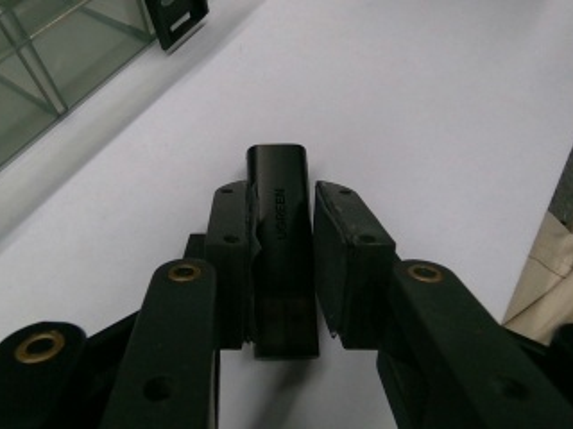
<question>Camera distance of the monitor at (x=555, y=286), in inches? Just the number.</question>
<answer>no monitor visible</answer>
<question>Point to a small black block, then give the depth in inches.</question>
<answer>(x=282, y=168), 4.2 in</answer>
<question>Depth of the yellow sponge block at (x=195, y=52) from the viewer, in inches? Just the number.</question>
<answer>yellow sponge block not found</answer>
<question>From the camera's viewpoint, is point (x=405, y=238) closer in than point (x=133, y=75)?</question>
<answer>yep</answer>
